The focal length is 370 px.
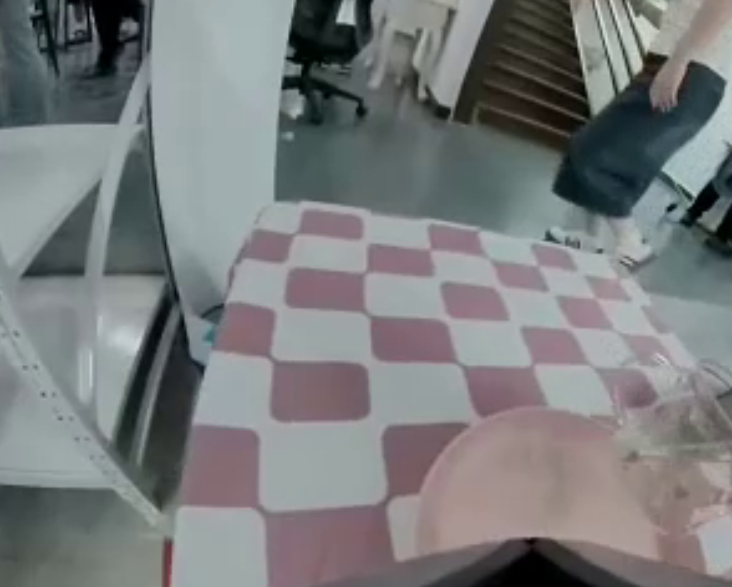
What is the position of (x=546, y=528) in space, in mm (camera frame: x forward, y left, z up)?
(230, -127, -183)

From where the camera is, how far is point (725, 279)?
1697 millimetres

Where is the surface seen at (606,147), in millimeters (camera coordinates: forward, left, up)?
(952, -671, 473)

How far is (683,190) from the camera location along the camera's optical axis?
2.88m

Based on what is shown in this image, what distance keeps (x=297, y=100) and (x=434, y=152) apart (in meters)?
0.85

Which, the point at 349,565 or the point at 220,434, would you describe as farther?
the point at 220,434

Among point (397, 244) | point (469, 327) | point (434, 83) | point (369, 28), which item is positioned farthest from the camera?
point (434, 83)

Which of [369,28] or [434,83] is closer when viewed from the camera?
[369,28]

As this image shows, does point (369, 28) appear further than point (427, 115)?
No

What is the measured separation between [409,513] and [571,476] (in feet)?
0.48

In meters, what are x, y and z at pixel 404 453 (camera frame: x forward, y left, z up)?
(0.287, -0.025, -0.127)

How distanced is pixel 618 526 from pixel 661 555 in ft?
0.15

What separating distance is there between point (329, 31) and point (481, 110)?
4.500 ft

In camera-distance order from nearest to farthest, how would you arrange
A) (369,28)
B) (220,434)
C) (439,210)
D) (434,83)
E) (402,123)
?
(220,434)
(439,210)
(369,28)
(402,123)
(434,83)

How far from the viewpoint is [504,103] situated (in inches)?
107.97

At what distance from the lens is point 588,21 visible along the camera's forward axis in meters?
3.13

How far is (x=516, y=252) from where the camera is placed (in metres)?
0.56

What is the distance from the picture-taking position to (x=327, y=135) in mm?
1983

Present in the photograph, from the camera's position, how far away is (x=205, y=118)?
73.4cm

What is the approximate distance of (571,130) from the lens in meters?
2.81

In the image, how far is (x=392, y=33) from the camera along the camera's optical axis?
104.50 inches

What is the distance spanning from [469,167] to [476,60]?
0.89 m

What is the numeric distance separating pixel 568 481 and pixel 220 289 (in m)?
0.94
